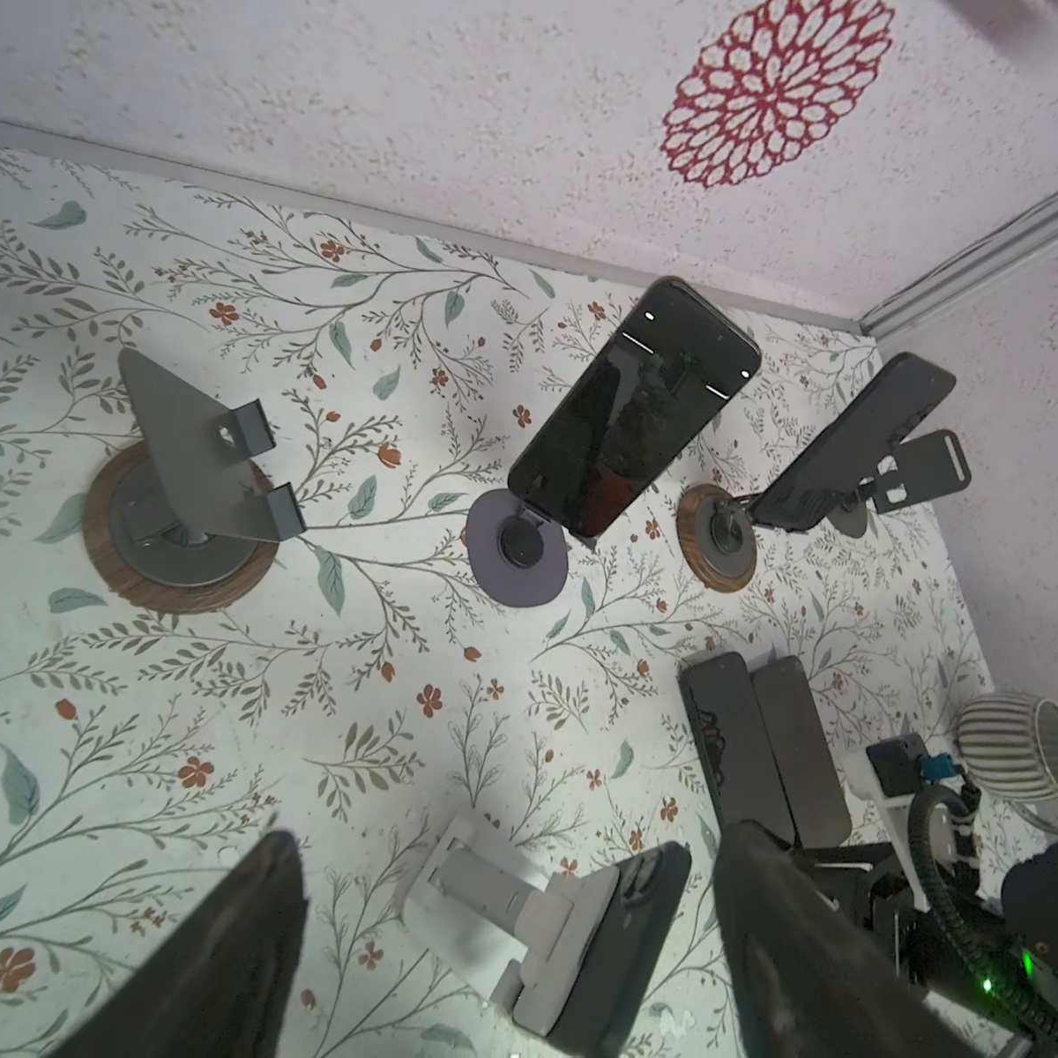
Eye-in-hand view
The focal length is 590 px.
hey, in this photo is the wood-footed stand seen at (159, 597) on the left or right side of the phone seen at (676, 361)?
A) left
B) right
A)
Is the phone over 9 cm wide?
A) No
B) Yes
A)
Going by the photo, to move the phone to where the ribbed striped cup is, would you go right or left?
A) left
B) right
B)
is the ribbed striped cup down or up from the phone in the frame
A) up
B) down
B)
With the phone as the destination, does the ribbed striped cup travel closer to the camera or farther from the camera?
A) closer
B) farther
A)
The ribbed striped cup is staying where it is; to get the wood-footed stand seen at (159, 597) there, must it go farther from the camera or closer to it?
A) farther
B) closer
A)
